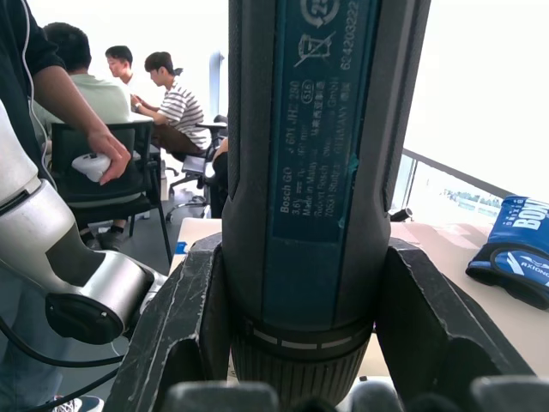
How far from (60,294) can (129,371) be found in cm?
27.6

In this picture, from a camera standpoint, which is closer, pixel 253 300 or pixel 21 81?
pixel 253 300

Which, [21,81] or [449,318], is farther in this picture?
[21,81]

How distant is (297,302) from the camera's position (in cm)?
7.0

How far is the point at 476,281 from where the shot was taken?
56.8 cm

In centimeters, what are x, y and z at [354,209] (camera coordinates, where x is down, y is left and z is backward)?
(0.1, -1.5, -6.3)

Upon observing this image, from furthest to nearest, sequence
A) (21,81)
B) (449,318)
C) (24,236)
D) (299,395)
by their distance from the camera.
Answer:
(21,81)
(24,236)
(299,395)
(449,318)

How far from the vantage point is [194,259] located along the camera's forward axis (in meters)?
0.074

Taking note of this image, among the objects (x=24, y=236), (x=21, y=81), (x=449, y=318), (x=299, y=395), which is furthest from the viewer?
(x=21, y=81)

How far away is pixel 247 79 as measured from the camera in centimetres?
5.9

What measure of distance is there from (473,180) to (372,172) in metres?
1.148

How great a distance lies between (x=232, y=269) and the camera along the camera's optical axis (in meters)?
0.073

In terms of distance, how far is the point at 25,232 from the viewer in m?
0.256

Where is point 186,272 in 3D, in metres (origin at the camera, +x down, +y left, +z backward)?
(0.014, 0.018, -0.070)

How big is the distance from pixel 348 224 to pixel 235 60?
0.118ft

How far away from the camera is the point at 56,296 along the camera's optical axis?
0.278m

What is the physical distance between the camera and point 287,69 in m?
0.057

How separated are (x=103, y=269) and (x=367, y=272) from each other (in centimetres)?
27.9

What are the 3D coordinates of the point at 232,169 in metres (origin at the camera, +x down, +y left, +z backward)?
(-0.007, 0.009, -0.066)

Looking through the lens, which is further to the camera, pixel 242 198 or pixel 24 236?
pixel 24 236

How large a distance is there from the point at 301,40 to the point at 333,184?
0.081 ft

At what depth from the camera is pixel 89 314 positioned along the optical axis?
0.908 ft
